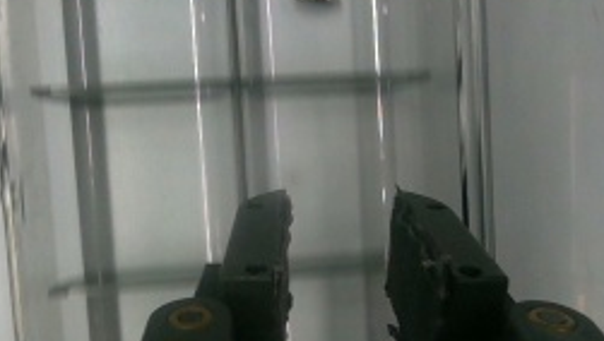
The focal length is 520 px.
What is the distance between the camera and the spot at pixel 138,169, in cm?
17.6 cm

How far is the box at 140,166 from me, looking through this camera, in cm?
17.6 cm

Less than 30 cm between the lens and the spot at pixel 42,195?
Yes

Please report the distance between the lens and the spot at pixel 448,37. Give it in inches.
7.5 in

